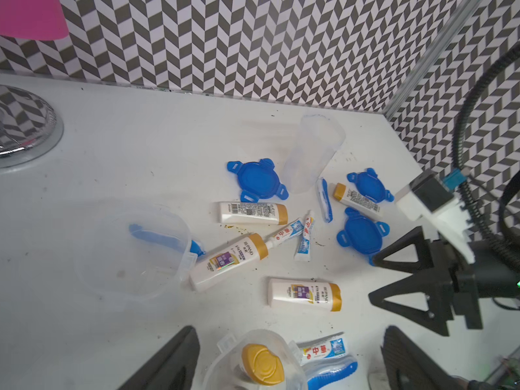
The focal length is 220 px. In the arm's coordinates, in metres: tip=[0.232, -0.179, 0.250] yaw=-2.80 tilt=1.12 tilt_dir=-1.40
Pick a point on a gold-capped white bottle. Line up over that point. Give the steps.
Gold-capped white bottle: at (262, 365)
Spot straight below the gripper: (219, 362)
Error right in the image: about 0.024 m
Error up in the image: about -0.006 m
Image right, in the arm's axes = (cos(yaw), sin(yaw)) = (cos(-2.80), sin(-2.80)) = (-0.942, -0.335)
Image up, in the arm's axes = (-sin(yaw), cos(yaw)) = (0.335, -0.942)
Move = error right * image right + error up * image up = 0.024 * (-0.942, -0.335) + (-0.006) * (0.335, -0.942) = (-0.025, -0.002) m
Target = tip + move = (0.232, -0.179) + (-0.025, -0.002) = (0.207, -0.181) m
Length of the move = sqrt((-0.025)^2 + (-0.002)^2) = 0.025 m
Lined up to begin with (within 0.02 m)? 0.025 >= 0.02, so no
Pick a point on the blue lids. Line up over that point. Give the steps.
Blue lids: at (256, 180)
Spot straight below the gripper: (219, 362)
Error right in the image: about 0.028 m
Error up in the image: about 0.286 m
Image right, in the arm's axes = (cos(yaw), sin(yaw)) = (cos(-2.80), sin(-2.80)) = (-0.942, -0.335)
Image up, in the arm's axes = (-sin(yaw), cos(yaw)) = (0.335, -0.942)
Move = error right * image right + error up * image up = 0.028 * (-0.942, -0.335) + 0.286 * (0.335, -0.942) = (0.069, -0.279) m
Target = tip + move = (0.232, -0.179) + (0.069, -0.279) = (0.301, -0.458) m
Length of the move = sqrt(0.069^2 + (-0.279)^2) = 0.287 m
Lined up to begin with (within 0.02 m)? 0.287 >= 0.02, so no
